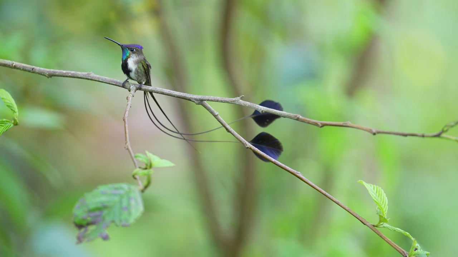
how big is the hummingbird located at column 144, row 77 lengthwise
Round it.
My estimate is 0.18m.

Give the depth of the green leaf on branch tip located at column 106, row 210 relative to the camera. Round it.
0.49m from the camera.

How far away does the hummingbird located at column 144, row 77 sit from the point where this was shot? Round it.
It's about 0.49m away.

